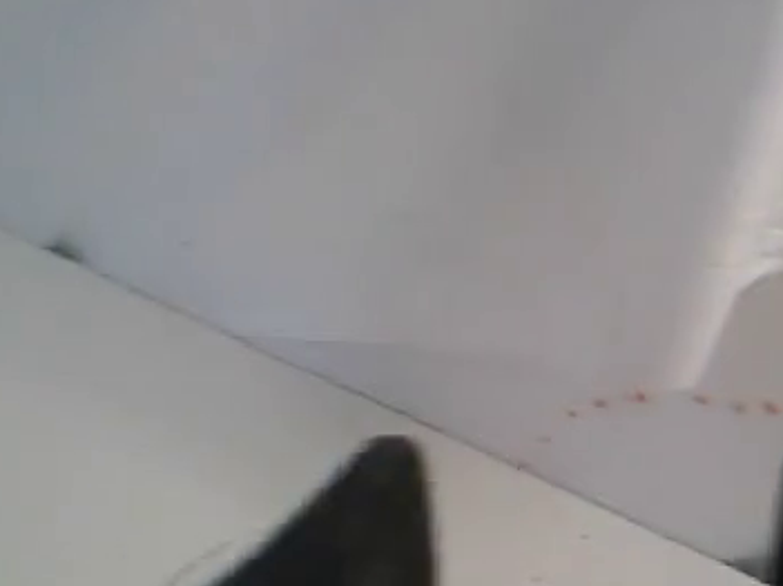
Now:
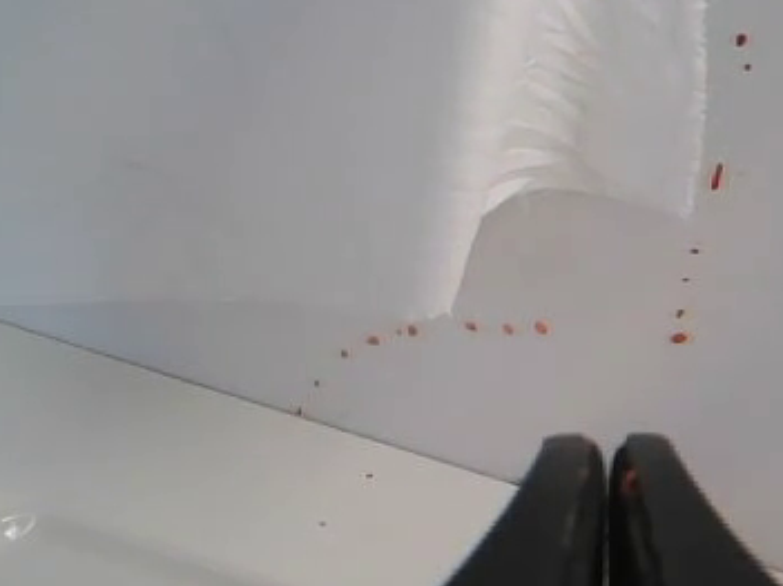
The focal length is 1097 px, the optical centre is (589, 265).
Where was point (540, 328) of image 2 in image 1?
[771, 409]
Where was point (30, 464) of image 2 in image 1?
[279, 485]
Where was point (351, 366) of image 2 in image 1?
[578, 426]
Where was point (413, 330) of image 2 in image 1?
[642, 398]
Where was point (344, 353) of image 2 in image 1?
[572, 412]
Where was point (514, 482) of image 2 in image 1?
[732, 562]
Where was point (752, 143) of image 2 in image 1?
out of view
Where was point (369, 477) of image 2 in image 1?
[586, 540]
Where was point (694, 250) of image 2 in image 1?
out of view
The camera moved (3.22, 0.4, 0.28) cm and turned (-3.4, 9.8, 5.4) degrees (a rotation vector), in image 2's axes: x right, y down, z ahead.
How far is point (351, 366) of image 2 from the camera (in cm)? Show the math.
Same point in image 1: (578, 426)
Lens distortion: small
Corrected for the turn = (578, 426) rotated by (3.4, -9.8, -5.4) degrees = (402, 371)
Shift in x = 402 - 351 = 51 px
Pixels from centre = 402 - 589 = -187 px
Depth = (focal length * move right - pixels from centre * move ahead) / shift = (1097 * 3.22 - (-187) * 0.28) / 51 = (3532.34 - (-52.36)) / 51 = 3584.7 / 51 = 70.3 cm
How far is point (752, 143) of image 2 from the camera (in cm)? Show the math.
Same point in image 1: out of view, so can't triangulate
Depth by eye: about 56.4 cm
